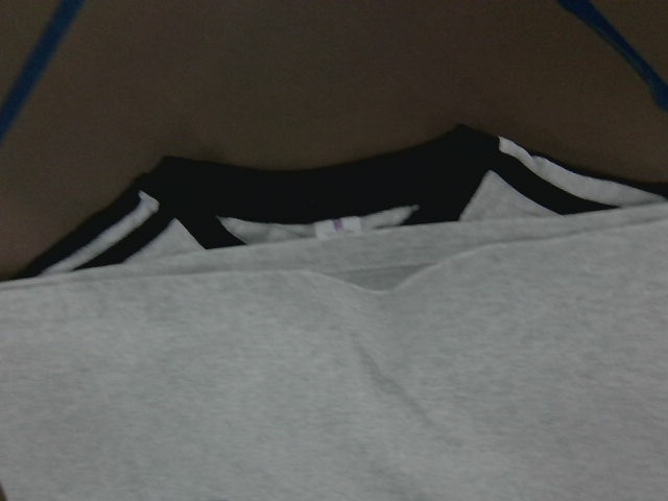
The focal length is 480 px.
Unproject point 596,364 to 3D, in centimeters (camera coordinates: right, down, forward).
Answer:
(15.0, 6.6, 27.6)

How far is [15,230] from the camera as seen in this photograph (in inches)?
11.75

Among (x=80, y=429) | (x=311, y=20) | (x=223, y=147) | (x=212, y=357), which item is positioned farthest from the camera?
(x=80, y=429)

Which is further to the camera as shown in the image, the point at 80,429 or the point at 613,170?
the point at 80,429

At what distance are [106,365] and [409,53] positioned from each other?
262 millimetres

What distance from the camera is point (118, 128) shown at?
274 mm

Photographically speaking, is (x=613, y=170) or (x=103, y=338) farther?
(x=103, y=338)

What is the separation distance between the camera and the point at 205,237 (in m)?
0.285

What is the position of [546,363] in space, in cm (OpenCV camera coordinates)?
(12.2, 6.7, 28.0)

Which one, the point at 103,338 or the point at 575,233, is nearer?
the point at 575,233

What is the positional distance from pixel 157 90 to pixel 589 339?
279mm

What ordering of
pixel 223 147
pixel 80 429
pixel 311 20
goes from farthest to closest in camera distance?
1. pixel 80 429
2. pixel 223 147
3. pixel 311 20

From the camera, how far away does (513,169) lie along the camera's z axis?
0.833 feet

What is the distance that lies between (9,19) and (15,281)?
0.504ft

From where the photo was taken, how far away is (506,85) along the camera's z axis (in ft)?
0.799

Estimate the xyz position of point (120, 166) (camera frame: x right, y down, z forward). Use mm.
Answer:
(-124, -48, 279)

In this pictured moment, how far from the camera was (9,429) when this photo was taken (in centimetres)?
33.3

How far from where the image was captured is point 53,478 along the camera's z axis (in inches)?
13.32

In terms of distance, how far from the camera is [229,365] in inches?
11.91

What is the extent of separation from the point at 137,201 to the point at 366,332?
156 millimetres

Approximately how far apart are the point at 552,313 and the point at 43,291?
0.306 metres

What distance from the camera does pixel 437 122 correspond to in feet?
0.827

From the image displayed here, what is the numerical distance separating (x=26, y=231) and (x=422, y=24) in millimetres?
261
